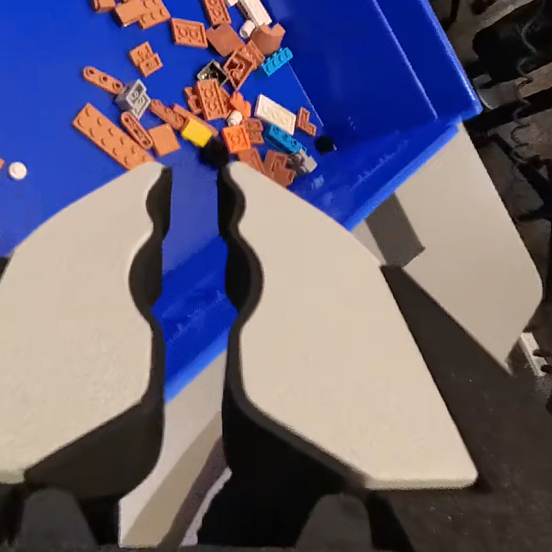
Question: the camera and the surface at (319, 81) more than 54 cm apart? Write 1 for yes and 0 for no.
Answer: 0

